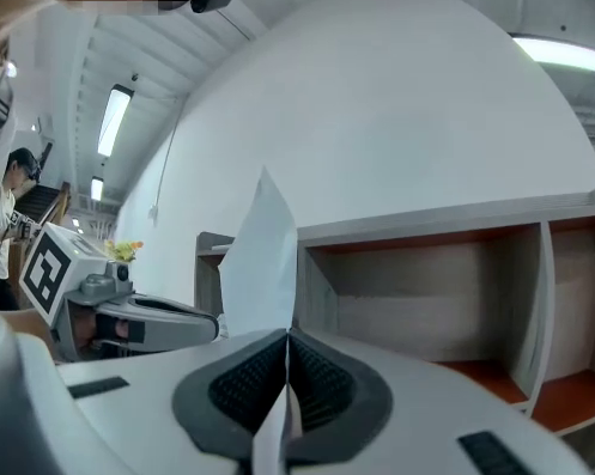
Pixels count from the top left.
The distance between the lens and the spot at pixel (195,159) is 0.859 m.
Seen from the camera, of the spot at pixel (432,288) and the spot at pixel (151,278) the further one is the spot at pixel (151,278).
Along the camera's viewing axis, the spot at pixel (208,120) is 0.875 m out.
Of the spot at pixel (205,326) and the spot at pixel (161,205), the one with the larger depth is the spot at pixel (161,205).
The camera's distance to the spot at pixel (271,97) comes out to 0.594 m.
